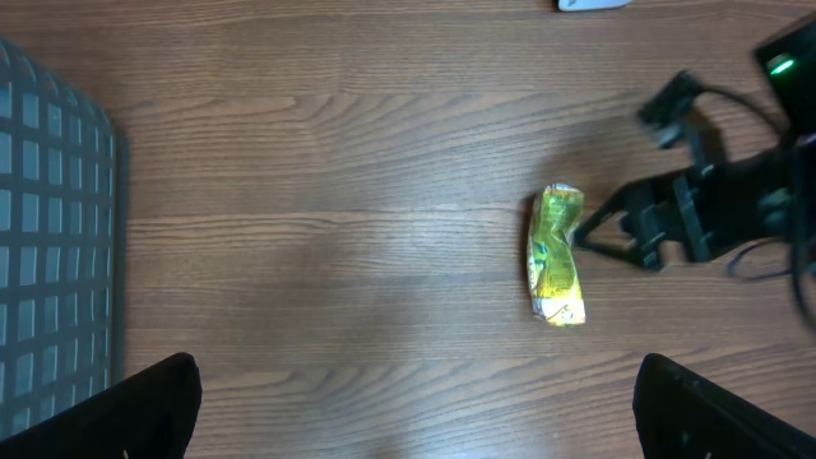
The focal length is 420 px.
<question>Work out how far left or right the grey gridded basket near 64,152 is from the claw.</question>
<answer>Left by 276mm.</answer>
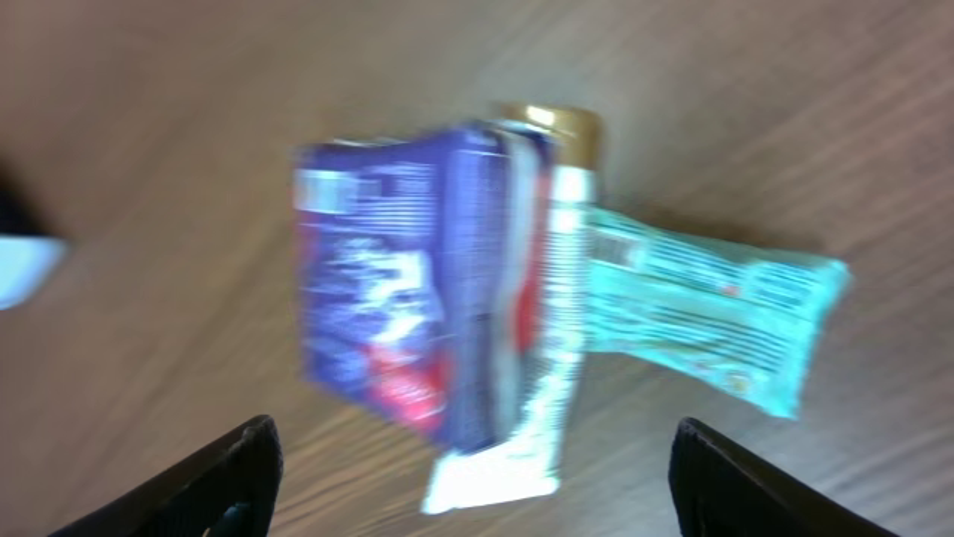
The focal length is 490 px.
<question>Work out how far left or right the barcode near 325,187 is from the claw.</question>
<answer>Left by 67mm.</answer>
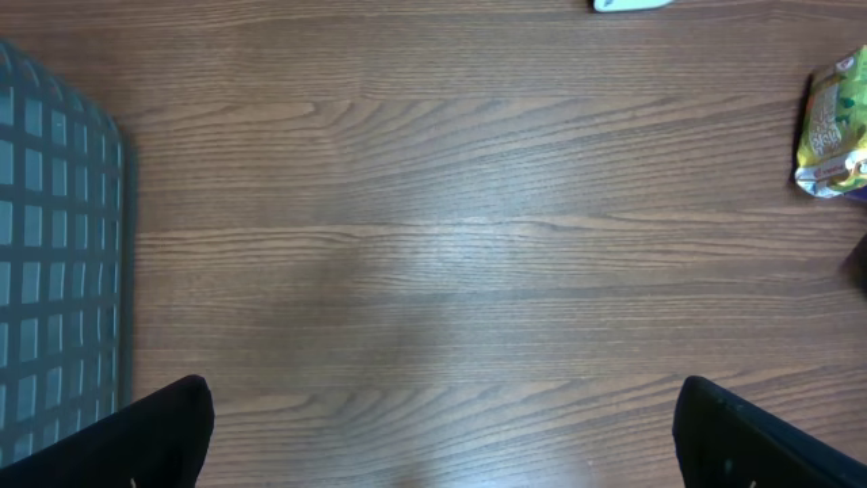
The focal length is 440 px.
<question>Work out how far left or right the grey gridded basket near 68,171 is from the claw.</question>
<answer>Left by 276mm.</answer>
